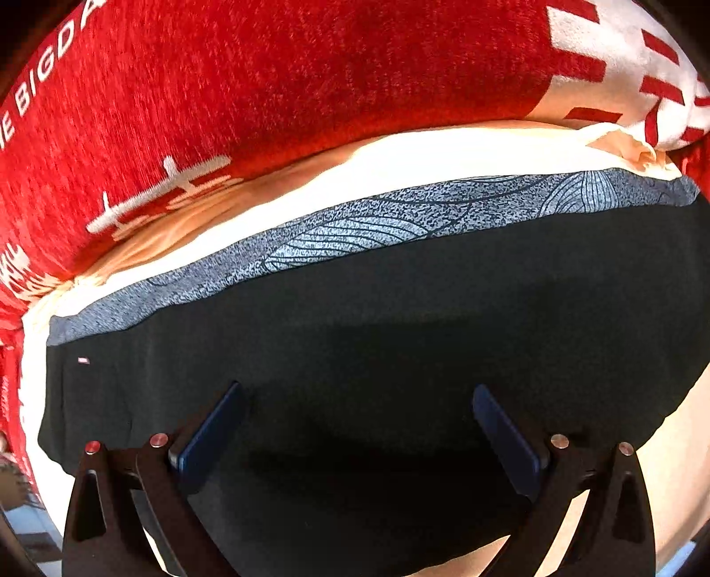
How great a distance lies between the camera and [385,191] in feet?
0.43

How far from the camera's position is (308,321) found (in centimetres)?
13.4

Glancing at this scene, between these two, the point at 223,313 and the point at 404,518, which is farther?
the point at 223,313

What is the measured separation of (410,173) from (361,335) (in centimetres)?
8.4

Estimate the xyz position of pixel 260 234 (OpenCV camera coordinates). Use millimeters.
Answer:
(-55, -39, 147)

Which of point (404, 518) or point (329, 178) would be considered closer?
point (404, 518)

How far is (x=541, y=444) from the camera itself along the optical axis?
2.47 inches

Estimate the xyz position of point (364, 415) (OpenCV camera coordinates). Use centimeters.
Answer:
(0.3, 5.1, 11.6)

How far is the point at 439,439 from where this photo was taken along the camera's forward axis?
10.8 cm

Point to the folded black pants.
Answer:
(400,337)

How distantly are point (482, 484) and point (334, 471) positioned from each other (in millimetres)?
71

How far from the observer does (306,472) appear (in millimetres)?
115

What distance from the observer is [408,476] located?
4.17 inches

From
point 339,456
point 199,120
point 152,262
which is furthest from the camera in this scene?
point 152,262

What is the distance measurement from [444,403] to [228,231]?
0.494 feet

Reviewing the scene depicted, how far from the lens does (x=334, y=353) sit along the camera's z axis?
0.13m

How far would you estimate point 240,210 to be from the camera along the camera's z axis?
0.14 metres

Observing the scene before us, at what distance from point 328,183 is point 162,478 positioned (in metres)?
0.15
